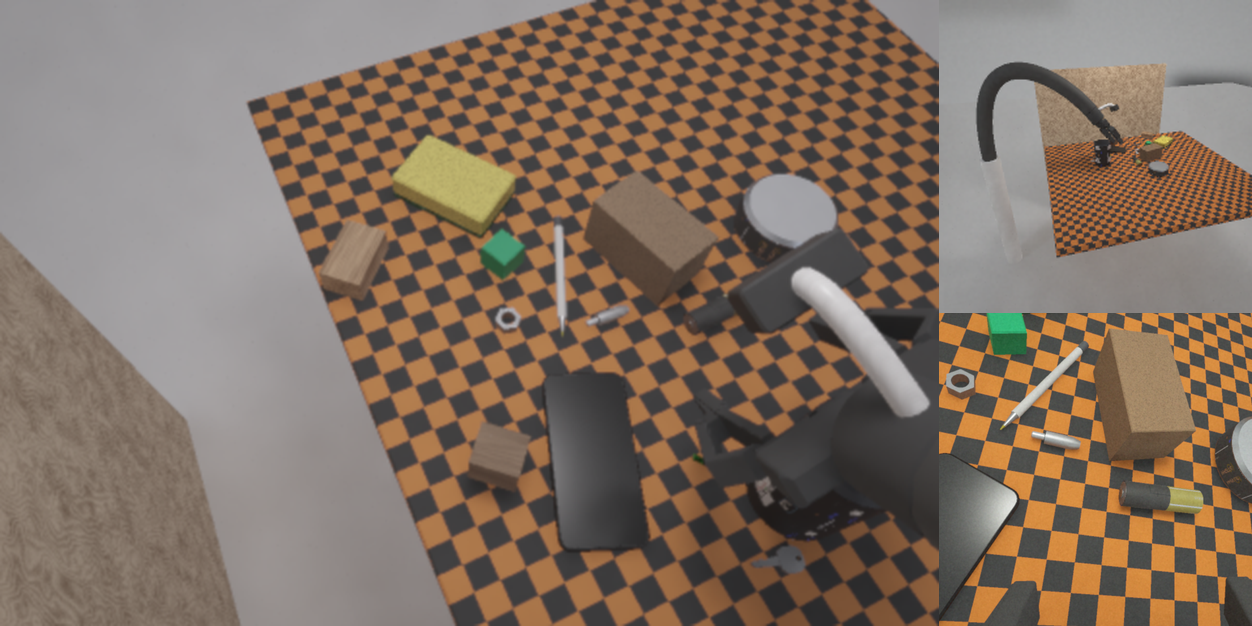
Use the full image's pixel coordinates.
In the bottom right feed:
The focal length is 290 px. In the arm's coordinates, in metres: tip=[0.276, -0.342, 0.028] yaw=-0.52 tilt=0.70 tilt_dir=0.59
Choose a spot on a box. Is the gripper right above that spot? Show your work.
Box: pixel (1141, 396)
Going straight down, the gripper lands at: (1086, 591)
Offset right in the image ~ 0.025 m
Offset up in the image ~ 0.137 m
Image right, in the arm's axes = (cos(yaw), sin(yaw)) = (cos(-0.52), sin(-0.52)) = (0.868, -0.497)
Image up, in the arm's axes = (-sin(yaw), cos(yaw)) = (0.497, 0.868)
Move = offset right * image right + offset up * image up = 0.025 * (0.868, -0.497) + 0.137 * (0.497, 0.868) = (0.090, 0.106) m
New position = tip + move = (0.276, -0.342) + (0.090, 0.106) = (0.366, -0.236) m
Length of the move = sqrt(0.090**2 + 0.106**2) = 0.139 m
Lined up (within 0.02 m)? 0.139 >= 0.02, so no
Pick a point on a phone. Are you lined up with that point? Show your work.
Phone: pixel (945, 535)
Going straight down, the gripper lands at: (1086, 591)
Offset right in the image ~ -0.096 m
Offset up in the image ~ 0.037 m
Image right, in the arm's axes = (cos(yaw), sin(yaw)) = (cos(-0.52), sin(-0.52)) = (0.868, -0.497)
Image up, in the arm's axes = (-sin(yaw), cos(yaw)) = (0.497, 0.868)
Move = offset right * image right + offset up * image up = -0.096 * (0.868, -0.497) + 0.037 * (0.497, 0.868) = (-0.065, 0.080) m
New position = tip + move = (0.276, -0.342) + (-0.065, 0.080) = (0.211, -0.262) m
Length of the move = sqrt((-0.065)**2 + 0.080**2) = 0.103 m
Lined up (within 0.02 m)? 0.103 >= 0.02, so no
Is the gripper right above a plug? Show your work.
Plug: pixel (1058, 440)
Going straight down, the gripper lands at: (1086, 591)
Offset right in the image ~ -0.030 m
Offset up in the image ~ 0.114 m
Image right, in the arm's axes = (cos(yaw), sin(yaw)) = (cos(-0.52), sin(-0.52)) = (0.868, -0.497)
Image up, in the arm's axes = (-sin(yaw), cos(yaw)) = (0.497, 0.868)
Move = offset right * image right + offset up * image up = -0.030 * (0.868, -0.497) + 0.114 * (0.497, 0.868) = (0.031, 0.114) m
New position = tip + move = (0.276, -0.342) + (0.031, 0.114) = (0.307, -0.228) m
Length of the move = sqrt(0.031**2 + 0.114**2) = 0.118 m
Lined up (within 0.02 m)? 0.118 >= 0.02, so no
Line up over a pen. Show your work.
Pen: pixel (1045, 384)
Going straight down, the gripper lands at: (1086, 591)
Offset right in the image ~ -0.043 m
Offset up in the image ~ 0.168 m
Image right, in the arm's axes = (cos(yaw), sin(yaw)) = (cos(-0.52), sin(-0.52)) = (0.868, -0.497)
Image up, in the arm's axes = (-sin(yaw), cos(yaw)) = (0.497, 0.868)
Move = offset right * image right + offset up * image up = -0.043 * (0.868, -0.497) + 0.168 * (0.497, 0.868) = (0.046, 0.167) m
New position = tip + move = (0.276, -0.342) + (0.046, 0.167) = (0.322, -0.175) m
Length of the move = sqrt(0.046**2 + 0.167**2) = 0.173 m
Lined up before moving (within 0.02 m)? 0.173 >= 0.02, so no
